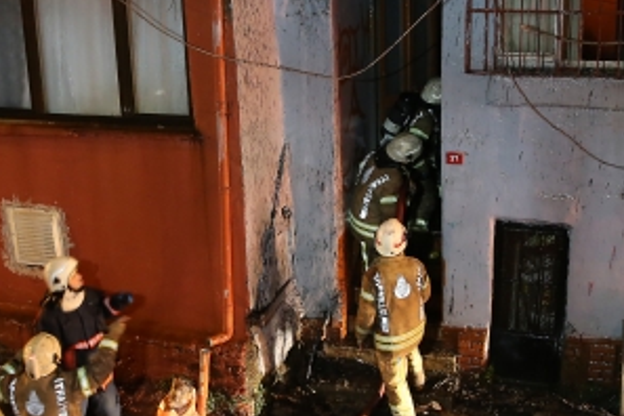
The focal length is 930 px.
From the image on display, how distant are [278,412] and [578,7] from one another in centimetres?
474

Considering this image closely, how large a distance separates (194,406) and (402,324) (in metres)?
2.02

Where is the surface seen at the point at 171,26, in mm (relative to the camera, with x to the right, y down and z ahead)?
(-1262, -1626, 8228)

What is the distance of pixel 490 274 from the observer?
9.38 metres

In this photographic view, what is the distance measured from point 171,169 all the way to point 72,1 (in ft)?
6.03

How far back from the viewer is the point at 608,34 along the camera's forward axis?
864 centimetres

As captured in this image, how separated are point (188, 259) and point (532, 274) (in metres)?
3.40

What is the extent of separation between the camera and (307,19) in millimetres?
9196

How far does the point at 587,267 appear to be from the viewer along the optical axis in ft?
29.7

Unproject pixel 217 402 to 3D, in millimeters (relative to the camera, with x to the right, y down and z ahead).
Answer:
(-918, 1875, 8954)

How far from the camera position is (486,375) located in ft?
31.7

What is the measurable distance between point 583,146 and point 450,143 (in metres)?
1.21

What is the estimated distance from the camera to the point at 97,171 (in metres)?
8.69

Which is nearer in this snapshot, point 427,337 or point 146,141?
point 146,141

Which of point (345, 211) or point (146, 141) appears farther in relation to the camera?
point (345, 211)

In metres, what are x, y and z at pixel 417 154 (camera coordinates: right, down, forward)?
(1.08, -0.56, 9.77)

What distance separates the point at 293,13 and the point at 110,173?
241 centimetres

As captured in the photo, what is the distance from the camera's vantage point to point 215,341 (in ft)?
28.6

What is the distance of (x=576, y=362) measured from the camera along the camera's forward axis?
30.5ft

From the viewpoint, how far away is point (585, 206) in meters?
8.89
